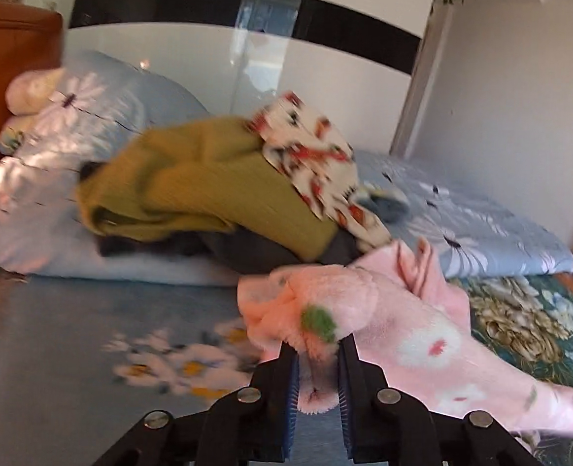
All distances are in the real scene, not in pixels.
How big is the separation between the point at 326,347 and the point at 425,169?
1459 millimetres

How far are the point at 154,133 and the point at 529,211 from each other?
7.472 feet

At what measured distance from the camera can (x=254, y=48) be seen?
1356 millimetres

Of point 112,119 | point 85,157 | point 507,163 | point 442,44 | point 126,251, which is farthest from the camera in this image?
point 442,44

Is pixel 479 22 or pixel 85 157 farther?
pixel 479 22

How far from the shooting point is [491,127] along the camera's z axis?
2003mm

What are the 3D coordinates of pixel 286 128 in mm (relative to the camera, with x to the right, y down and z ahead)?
(-3, -157, 439)

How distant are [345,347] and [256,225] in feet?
0.968

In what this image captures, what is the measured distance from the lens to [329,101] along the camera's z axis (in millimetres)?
1579

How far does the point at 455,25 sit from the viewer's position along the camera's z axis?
91.04 inches

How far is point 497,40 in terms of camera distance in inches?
71.48

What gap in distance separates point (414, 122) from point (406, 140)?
22.9 centimetres

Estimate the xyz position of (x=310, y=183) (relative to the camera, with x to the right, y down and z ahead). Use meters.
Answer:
(0.033, -0.069, 0.416)

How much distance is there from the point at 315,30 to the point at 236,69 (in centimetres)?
47.5

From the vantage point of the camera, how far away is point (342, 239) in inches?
17.18

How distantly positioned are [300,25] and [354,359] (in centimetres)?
169.8

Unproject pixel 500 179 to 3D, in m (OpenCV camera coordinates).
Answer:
(1.657, -0.456, 1.923)

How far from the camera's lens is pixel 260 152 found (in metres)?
0.424

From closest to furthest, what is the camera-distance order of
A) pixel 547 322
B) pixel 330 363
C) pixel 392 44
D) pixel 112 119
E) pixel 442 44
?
pixel 330 363
pixel 547 322
pixel 112 119
pixel 392 44
pixel 442 44

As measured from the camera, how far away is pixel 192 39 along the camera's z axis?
49.70 inches

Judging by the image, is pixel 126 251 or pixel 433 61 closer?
pixel 126 251

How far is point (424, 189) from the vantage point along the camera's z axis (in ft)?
3.034

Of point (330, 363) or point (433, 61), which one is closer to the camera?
point (330, 363)
